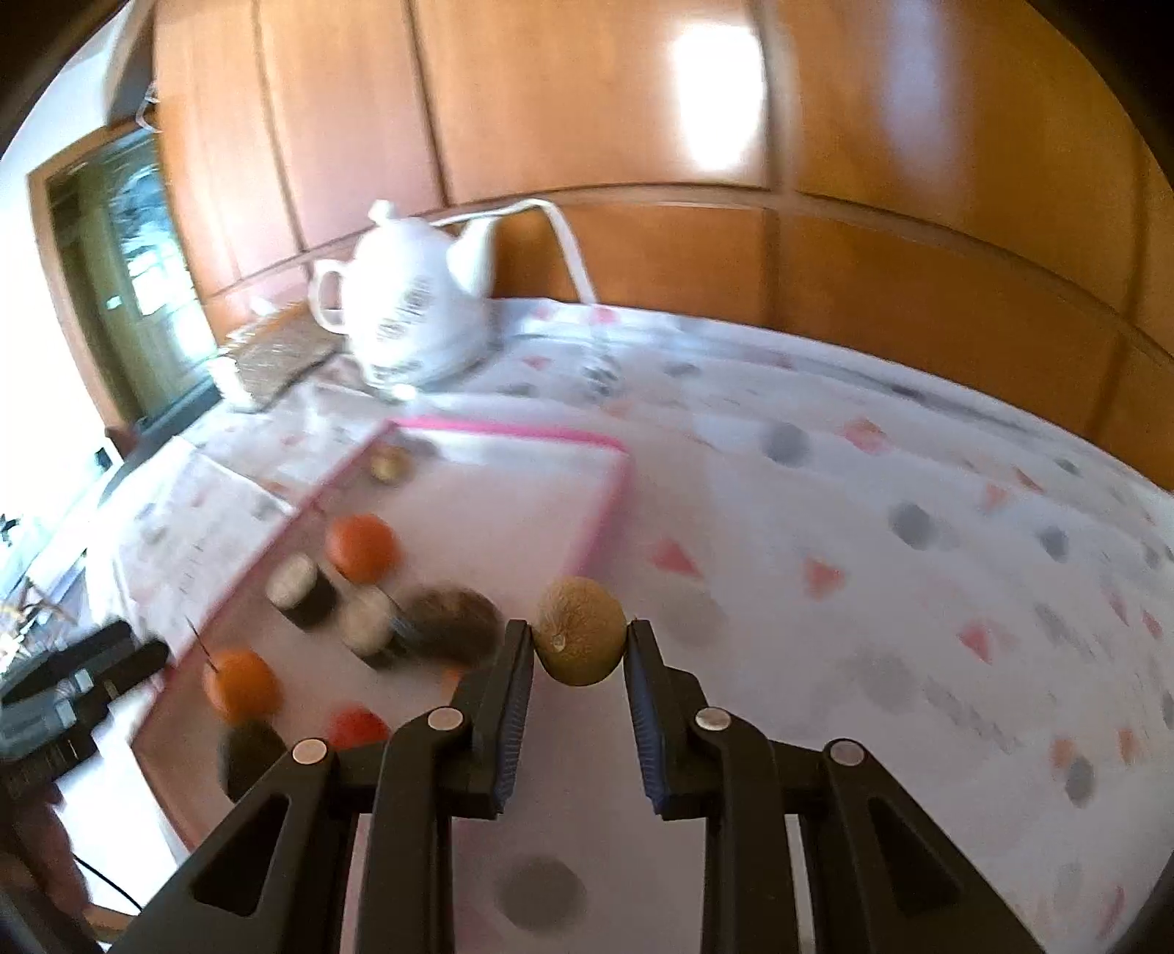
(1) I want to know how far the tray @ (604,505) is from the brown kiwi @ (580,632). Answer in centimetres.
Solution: Approx. 12.0 centimetres
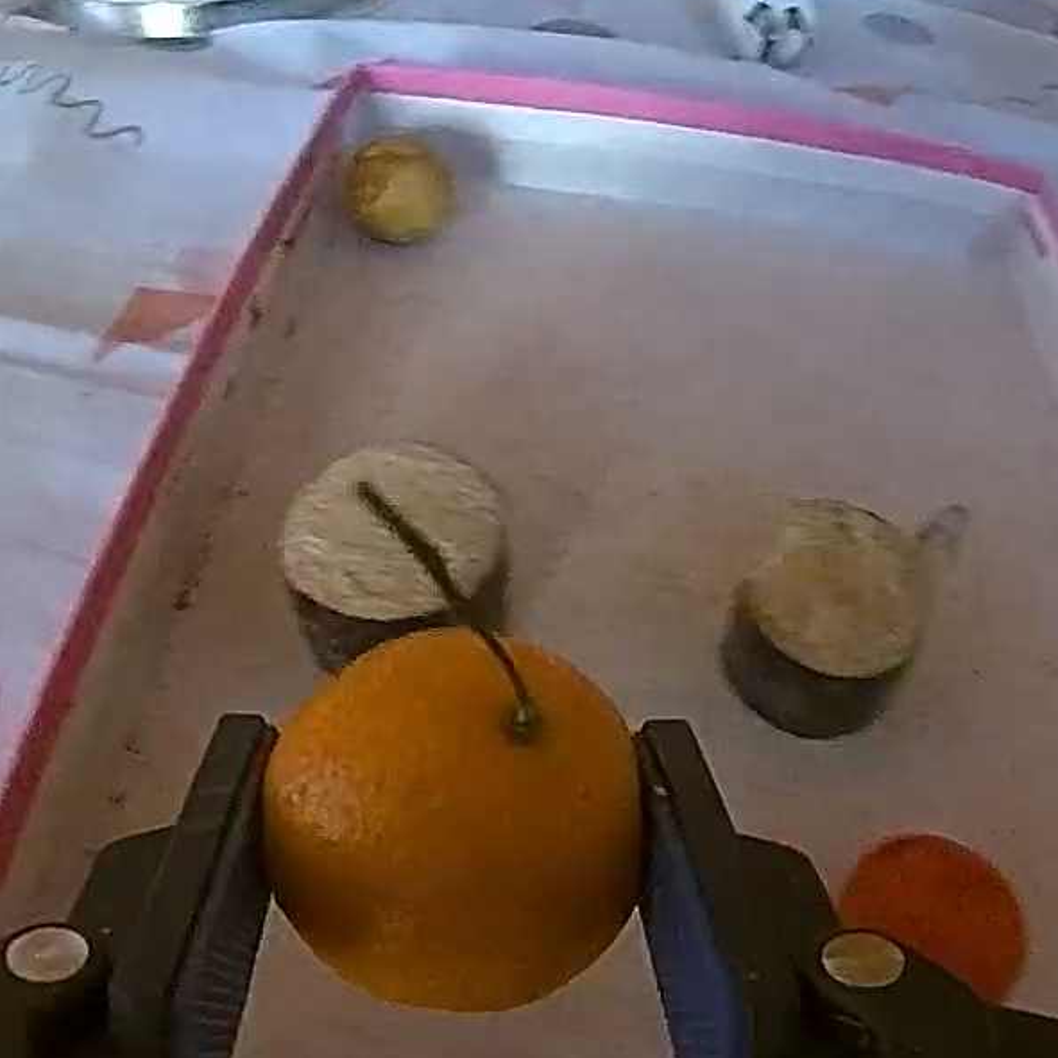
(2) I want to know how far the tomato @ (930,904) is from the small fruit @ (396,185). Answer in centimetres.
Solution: Approx. 18.6 centimetres
